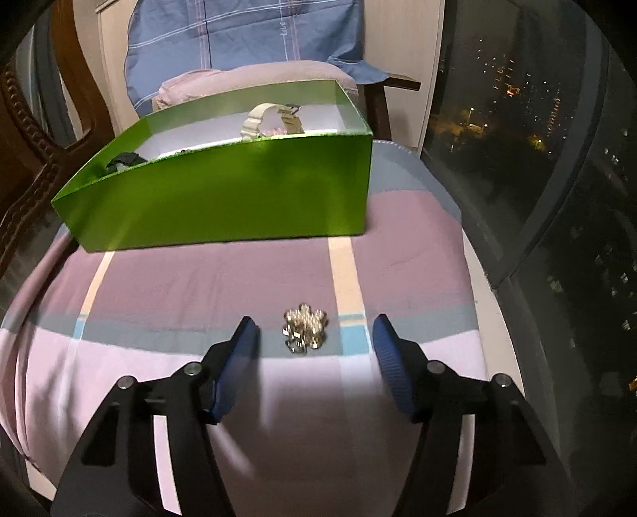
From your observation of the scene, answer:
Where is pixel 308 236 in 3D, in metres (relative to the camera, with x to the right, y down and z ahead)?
(-0.004, -0.015, 0.167)

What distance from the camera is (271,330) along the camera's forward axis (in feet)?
0.410

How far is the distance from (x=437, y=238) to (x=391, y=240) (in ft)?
0.114

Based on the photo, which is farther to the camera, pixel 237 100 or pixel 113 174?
pixel 237 100

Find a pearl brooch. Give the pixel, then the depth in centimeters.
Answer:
(304, 328), 11.7 centimeters

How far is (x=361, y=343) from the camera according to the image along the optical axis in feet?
0.388

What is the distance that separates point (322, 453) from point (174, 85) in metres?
0.570

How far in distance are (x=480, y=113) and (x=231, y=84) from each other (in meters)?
0.824

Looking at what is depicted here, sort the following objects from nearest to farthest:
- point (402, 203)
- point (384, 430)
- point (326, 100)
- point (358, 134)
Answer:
1. point (384, 430)
2. point (358, 134)
3. point (402, 203)
4. point (326, 100)

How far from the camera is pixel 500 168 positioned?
22.66 inches

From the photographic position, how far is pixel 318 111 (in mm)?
270

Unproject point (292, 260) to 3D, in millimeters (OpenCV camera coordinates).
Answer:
(-14, 1, 155)

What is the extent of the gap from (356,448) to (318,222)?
5.13 inches

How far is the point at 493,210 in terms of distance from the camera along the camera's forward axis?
0.635 meters

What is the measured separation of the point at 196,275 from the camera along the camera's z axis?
0.150 m

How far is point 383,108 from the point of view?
0.702m

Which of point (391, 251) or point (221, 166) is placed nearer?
point (221, 166)

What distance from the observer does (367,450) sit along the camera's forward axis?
0.270 feet
